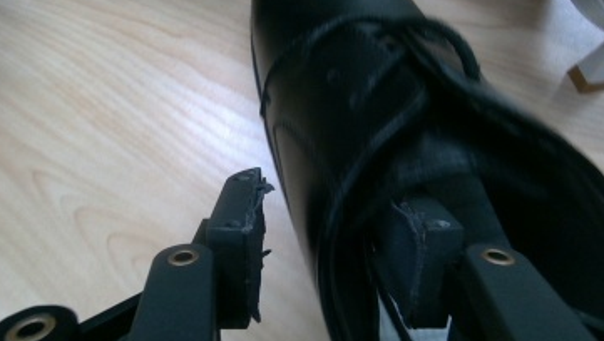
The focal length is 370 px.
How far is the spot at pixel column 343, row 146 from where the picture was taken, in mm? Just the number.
89
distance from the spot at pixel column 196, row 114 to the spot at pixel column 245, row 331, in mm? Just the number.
128
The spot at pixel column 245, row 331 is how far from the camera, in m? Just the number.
0.17
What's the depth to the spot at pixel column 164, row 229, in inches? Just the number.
8
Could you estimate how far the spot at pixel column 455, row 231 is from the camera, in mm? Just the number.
72
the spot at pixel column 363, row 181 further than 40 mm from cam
Yes
